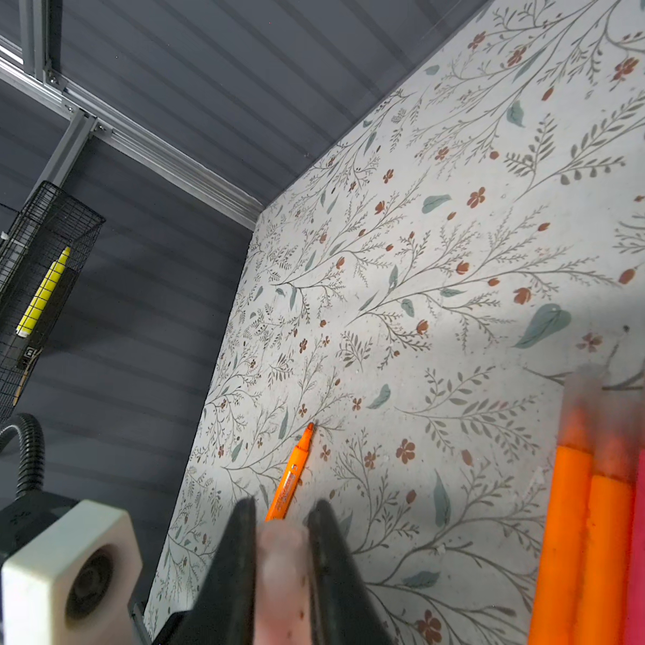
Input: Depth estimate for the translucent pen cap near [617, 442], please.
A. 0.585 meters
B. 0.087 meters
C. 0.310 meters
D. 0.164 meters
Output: D
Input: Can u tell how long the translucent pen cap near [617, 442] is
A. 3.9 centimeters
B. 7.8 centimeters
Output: A
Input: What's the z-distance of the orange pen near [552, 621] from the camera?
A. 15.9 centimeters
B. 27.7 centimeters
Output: A
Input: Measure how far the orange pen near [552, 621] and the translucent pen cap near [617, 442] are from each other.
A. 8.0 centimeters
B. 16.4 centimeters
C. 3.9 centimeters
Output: A
